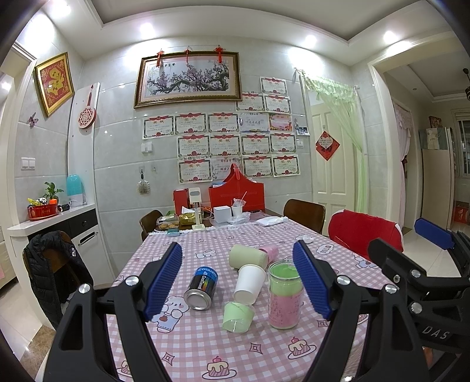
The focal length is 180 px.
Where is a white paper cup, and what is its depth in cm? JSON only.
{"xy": [252, 276], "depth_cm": 39.8}
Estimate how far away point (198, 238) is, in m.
0.85
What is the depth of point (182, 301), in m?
0.39
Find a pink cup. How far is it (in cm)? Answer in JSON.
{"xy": [271, 249], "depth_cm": 56.0}
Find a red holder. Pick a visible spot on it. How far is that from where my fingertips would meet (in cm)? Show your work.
Where the fingertips would meet: pixel (235, 243), depth ≈ 13.1 cm
Red holder: pixel (237, 184), depth ≈ 132.7 cm
Forward = object depth - fingertip depth = 132.7 - 13.1 = 119.6 cm
Right of the fingertips ≈ 1.1 cm
Down from the fingertips ≈ -11.8 cm
Distance = √(forward² + right² + down²) = √(119.6² + 1.1² + (-11.8)²) = 120.2 cm
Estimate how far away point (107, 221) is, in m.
1.33
